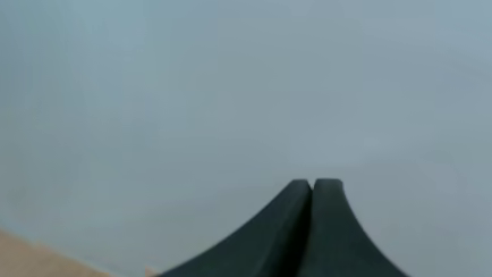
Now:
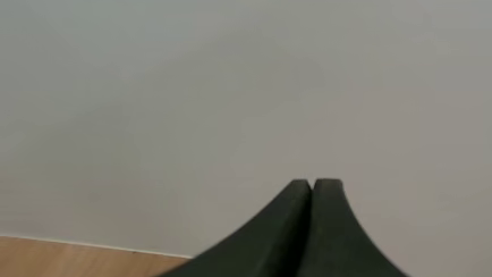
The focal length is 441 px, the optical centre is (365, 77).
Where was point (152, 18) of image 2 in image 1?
[330, 140]
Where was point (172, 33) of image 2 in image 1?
[351, 161]
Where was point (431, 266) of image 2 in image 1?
out of view
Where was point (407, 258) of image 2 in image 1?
out of view
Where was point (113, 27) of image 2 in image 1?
[284, 135]
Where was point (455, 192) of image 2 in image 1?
out of view
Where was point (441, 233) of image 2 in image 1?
out of view
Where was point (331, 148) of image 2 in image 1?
out of view
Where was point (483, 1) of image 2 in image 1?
out of view
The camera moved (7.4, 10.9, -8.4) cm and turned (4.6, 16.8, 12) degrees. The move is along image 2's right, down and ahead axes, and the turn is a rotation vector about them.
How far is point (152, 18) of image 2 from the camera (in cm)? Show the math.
Same point in image 1: (330, 140)
Lens distortion: small
Without the rotation = (330, 140) rotated by (-4.6, -16.8, -12) degrees = (211, 203)
Shift in y = 203 − 18 = 185 px
Pixels from centre = 203 − 77 = 126 px
Depth = (focal length × move down − pixels from centre × move ahead) / shift = (441 × 10.9 − 126 × (-8.4)) / 185 = (4806.9 − (-1058.4)) / 185 = 5865.3 / 185 = 31.7 cm
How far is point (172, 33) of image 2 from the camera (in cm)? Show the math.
Same point in image 1: (351, 161)
Lens distortion: small
Without the rotation = (351, 161) rotated by (-4.6, -16.8, -12) degrees = (239, 219)
Shift in y = 219 − 33 = 186 px
Pixels from centre = 219 − 77 = 142 px
Depth = (focal length × move down − pixels from centre × move ahead) / shift = (441 × 10.9 − 142 × (-8.4)) / 186 = (4806.9 − (-1192.8)) / 186 = 5999.7 / 186 = 32.3 cm
